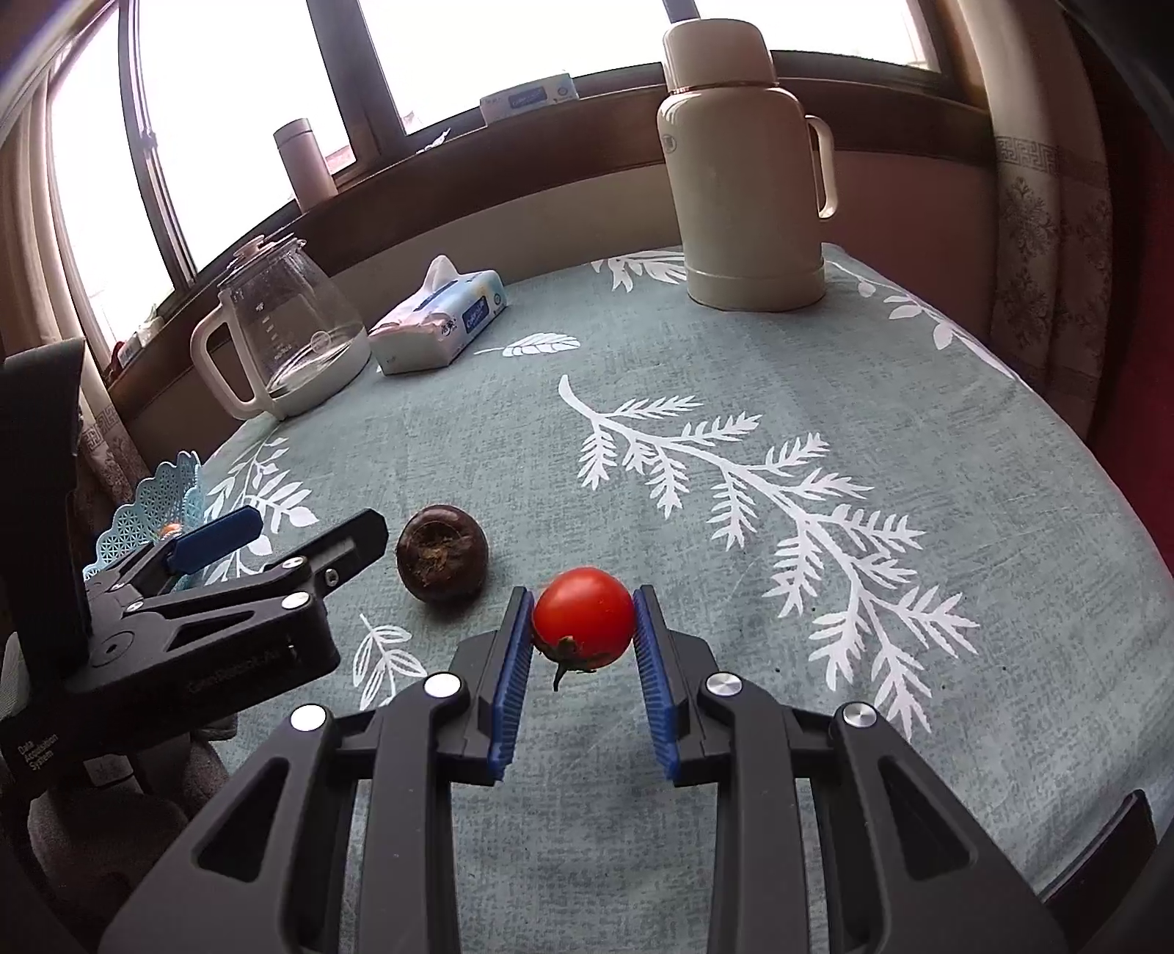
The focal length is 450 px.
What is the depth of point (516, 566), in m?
0.190
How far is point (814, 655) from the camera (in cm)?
12.7
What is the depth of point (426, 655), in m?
0.170
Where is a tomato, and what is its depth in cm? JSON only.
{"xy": [585, 617], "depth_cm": 10.8}
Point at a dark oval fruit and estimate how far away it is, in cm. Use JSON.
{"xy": [442, 551], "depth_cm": 18.2}
